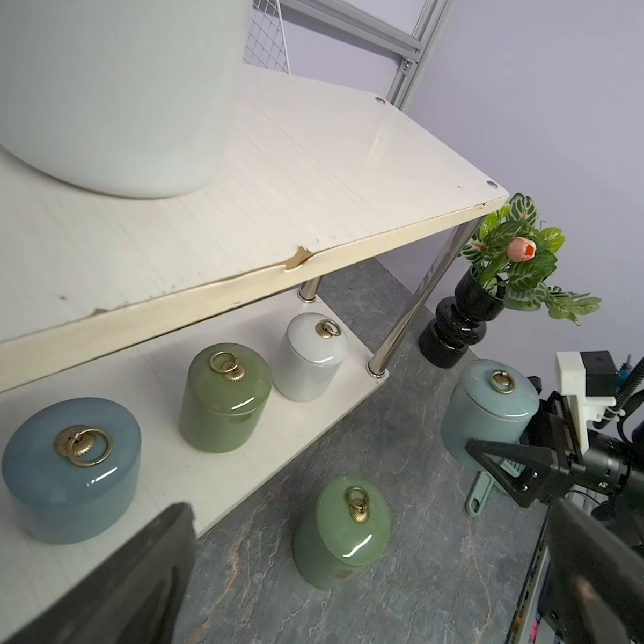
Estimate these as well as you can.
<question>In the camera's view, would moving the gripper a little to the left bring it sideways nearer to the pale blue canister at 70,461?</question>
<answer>yes</answer>
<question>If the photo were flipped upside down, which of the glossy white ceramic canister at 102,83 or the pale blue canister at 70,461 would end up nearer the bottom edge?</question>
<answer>the glossy white ceramic canister</answer>
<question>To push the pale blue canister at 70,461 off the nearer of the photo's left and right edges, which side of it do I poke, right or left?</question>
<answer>right</answer>
